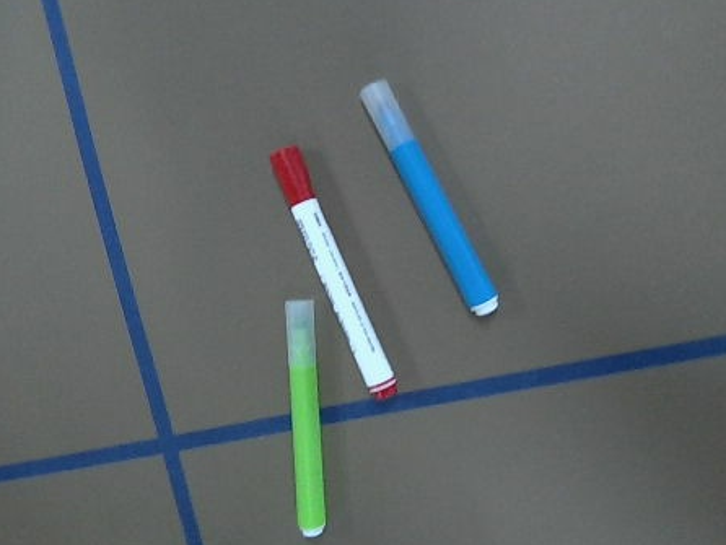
* **camera-to-pixel [347, 111] distance (millimeters):** 396
* **pixel [552, 355] distance to camera (millimeters):** 388
* **range pixel [233, 425] to pixel [617, 261] (millimeters):** 228
* **pixel [264, 361] z-depth (millimeters):** 422
* **pixel [511, 519] z-depth (millimeters):** 402
* **less depth (pixel [30, 350] vs pixel [617, 261]):** pixel [617, 261]
* **camera-to-pixel [233, 425] distance (millimeters):** 430
